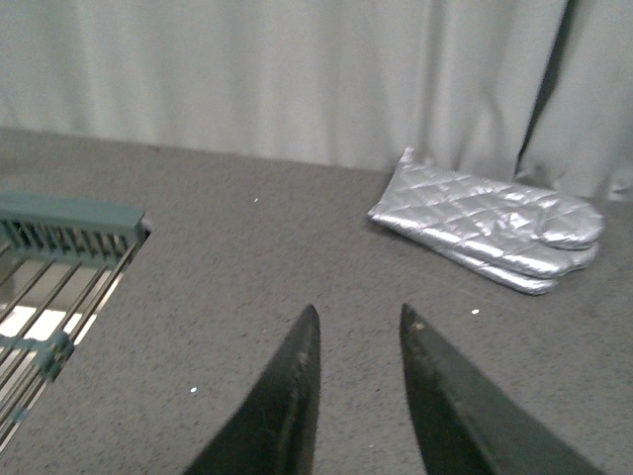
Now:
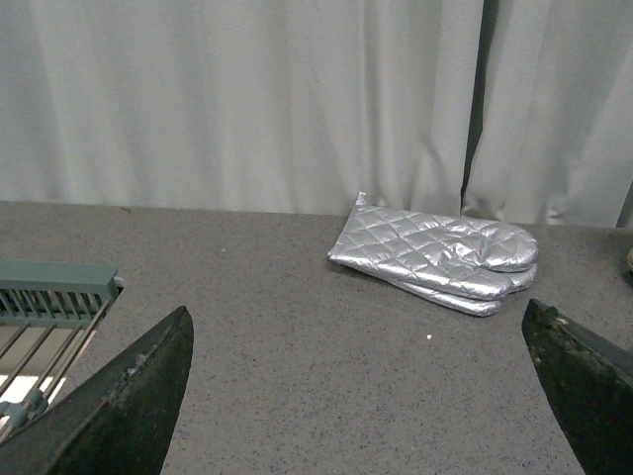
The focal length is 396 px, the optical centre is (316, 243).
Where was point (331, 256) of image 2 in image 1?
[374, 216]
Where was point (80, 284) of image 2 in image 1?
[107, 225]
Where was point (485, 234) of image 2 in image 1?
[543, 204]
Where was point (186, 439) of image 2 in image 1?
[216, 398]
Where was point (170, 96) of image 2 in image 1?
[208, 23]
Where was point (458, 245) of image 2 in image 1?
[513, 215]
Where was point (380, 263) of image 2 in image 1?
[426, 228]
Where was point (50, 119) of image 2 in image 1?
[77, 41]
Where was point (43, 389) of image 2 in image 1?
[68, 330]
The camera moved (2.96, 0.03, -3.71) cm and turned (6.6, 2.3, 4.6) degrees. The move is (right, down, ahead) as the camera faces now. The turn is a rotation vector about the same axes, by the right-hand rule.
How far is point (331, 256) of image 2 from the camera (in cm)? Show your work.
In image 1: (374, 216)
Lens distortion: small
Without the rotation = (374, 216) rotated by (-6.6, -2.3, -4.6) degrees = (357, 258)
Disparity in x = 357 - 331 = 26 px
Pixels from centre = 357 - 316 = 41 px
Depth = (focal length * move right - pixels from centre * move ahead) / disparity = (396 * 2.96 - 41 * (-3.71)) / 26 = (1172.16 - (-152.11)) / 26 = 1324.27 / 26 = 50.9 cm
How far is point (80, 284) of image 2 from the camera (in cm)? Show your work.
In image 1: (107, 225)
Lens distortion: small
Without the rotation = (107, 225) rotated by (-6.6, -2.3, -4.6) degrees = (86, 289)
Disparity in x = 86 - 80 = 6 px, too small to triangulate
Estimated depth ~ 47.4 cm
